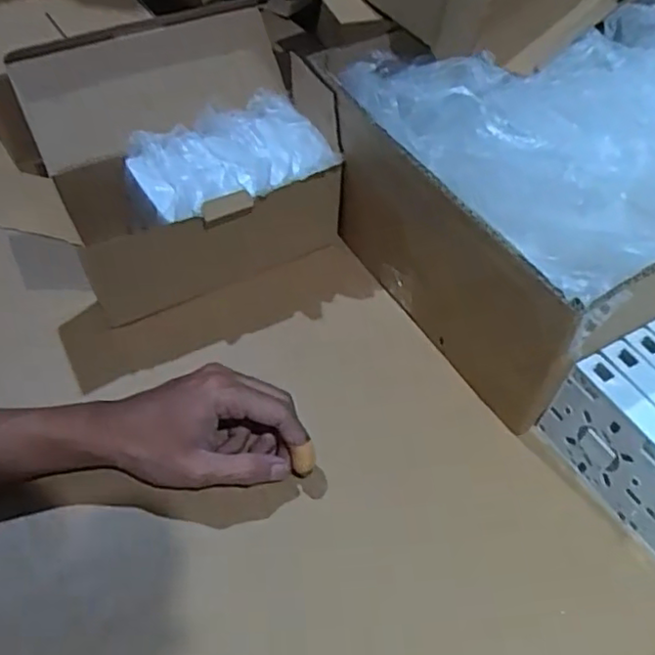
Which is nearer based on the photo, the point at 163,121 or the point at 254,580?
the point at 254,580

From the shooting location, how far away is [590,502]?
0.46 meters

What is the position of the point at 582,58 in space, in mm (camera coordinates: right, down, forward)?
(193, -204, 483)

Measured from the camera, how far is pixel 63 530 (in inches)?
16.77

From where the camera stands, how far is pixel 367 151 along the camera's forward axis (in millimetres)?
485

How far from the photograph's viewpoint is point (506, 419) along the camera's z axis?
0.48 m

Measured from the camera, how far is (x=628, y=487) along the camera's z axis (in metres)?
0.43

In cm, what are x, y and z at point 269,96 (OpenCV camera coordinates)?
(-4.9, -19.4, 53.3)

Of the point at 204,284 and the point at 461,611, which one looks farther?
the point at 204,284

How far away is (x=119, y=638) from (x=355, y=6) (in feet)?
1.52

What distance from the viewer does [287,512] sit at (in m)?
0.44

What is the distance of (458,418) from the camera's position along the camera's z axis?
0.49 metres

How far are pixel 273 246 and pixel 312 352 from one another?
0.10 m

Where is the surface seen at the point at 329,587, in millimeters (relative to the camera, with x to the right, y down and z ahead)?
(1, 166, 420)

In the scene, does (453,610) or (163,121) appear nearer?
(453,610)

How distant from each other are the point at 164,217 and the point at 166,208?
13 millimetres

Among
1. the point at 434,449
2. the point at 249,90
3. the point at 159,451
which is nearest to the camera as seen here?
the point at 159,451

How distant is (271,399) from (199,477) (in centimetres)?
6.7

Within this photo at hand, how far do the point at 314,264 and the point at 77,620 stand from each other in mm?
330

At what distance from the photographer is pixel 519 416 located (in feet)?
1.56

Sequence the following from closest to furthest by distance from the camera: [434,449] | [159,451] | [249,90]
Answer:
[159,451]
[434,449]
[249,90]

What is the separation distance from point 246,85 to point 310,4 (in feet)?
0.54

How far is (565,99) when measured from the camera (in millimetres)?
428
